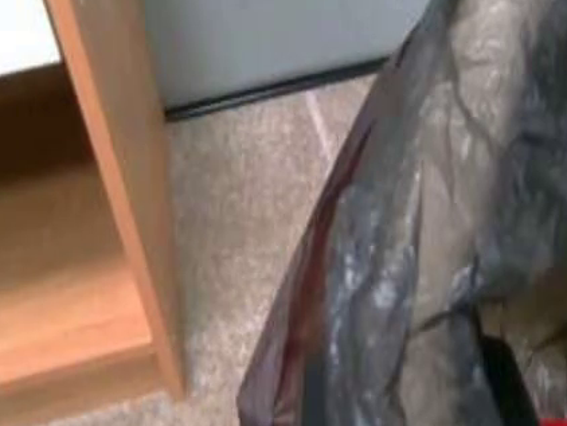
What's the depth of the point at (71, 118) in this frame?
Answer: about 745 millimetres
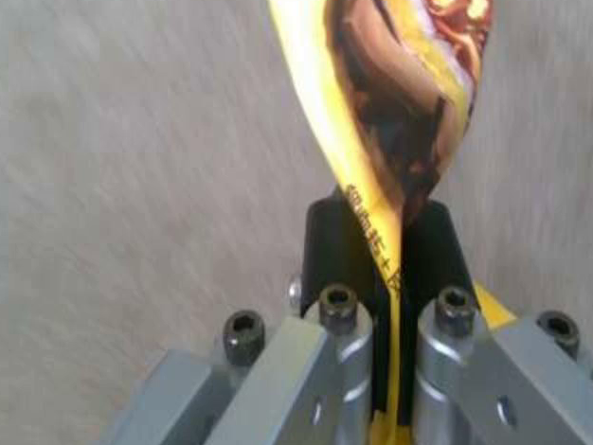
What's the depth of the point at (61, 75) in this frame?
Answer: about 315 millimetres
